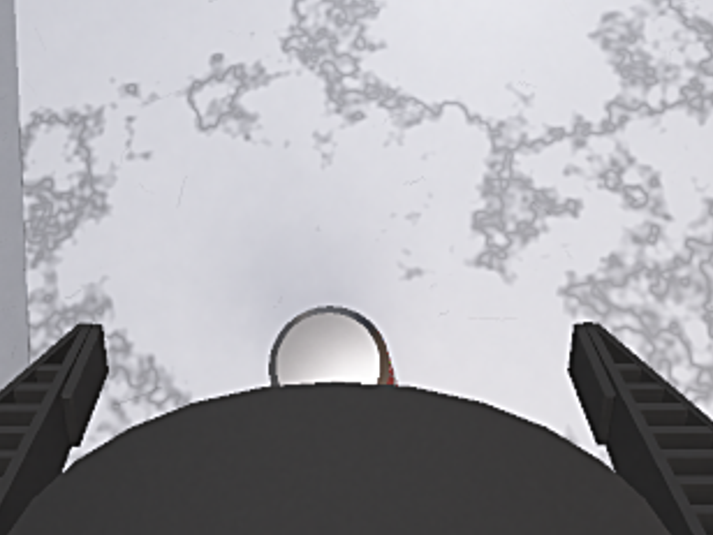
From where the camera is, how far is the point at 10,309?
1.474m

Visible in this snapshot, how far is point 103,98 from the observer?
23.34 inches

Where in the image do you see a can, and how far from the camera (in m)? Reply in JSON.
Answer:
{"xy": [329, 350], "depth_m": 0.399}

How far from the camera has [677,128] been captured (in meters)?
0.554

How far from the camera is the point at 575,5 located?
1.908 ft

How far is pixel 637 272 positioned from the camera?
53.3cm

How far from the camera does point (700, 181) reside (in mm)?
544

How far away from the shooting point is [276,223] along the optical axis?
560 millimetres

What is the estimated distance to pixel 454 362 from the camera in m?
0.528
